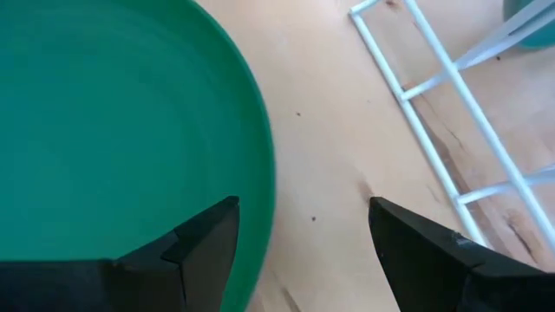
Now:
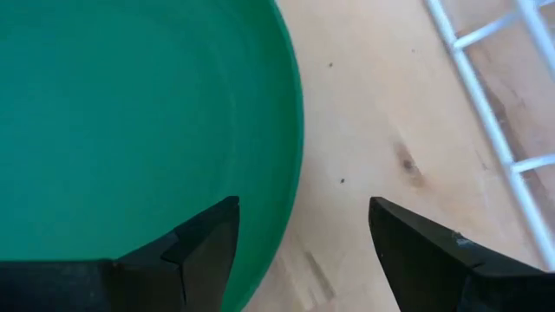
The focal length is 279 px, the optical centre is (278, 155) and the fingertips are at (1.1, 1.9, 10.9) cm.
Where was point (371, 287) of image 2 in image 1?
out of view
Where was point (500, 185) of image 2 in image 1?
[451, 217]
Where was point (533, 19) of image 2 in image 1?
[458, 79]
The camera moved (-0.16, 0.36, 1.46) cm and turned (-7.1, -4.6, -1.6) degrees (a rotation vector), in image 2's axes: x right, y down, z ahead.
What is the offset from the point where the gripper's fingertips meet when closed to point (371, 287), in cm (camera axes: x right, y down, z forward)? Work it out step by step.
Same point in image 1: out of view, so can't triangulate
Depth by eye: about 14.3 cm
Right of the camera = (x - centre x) * depth / focal length = (371 - 278) * 14.3 / 279 = 4.8 cm
Down from the camera = (y - centre y) * depth / focal length = (287 - 155) * 14.3 / 279 = 6.8 cm
From the fingertips = (right, down, depth) - fingertips = (4.8, 6.8, 14.3) - (1.1, 1.9, 10.9) = (3.7, 4.9, 3.4) cm
Between the fingers? no
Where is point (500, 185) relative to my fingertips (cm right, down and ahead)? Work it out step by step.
Same point in image 1: (451, 217)
Lens distortion: small
Without the rotation = (451, 217) rotated by (7.1, 4.6, 1.6) degrees = (478, 189)
Parallax in x = 478 - 500 = -22 px
Pixels from centre = 478 - 278 = 200 px
Depth = (focal length * move right - pixels from centre * move ahead) / parallax = (279 * (-0.16) - 200 * 1.46) / (-22) = (-44.64 - 292) / (-22) = -336.64 / (-22) = 15.3 cm
Right of the camera = (x - centre x) * depth / focal length = (500 - 278) * 15.3 / 279 = 12.2 cm
Down from the camera = (y - centre y) * depth / focal length = (185 - 155) * 15.3 / 279 = 1.6 cm
From the fingertips = (right, down, depth) - fingertips = (12.2, 1.6, 15.3) - (1.1, 1.9, 10.9) = (11.1, -0.3, 4.4) cm
Between the fingers? no
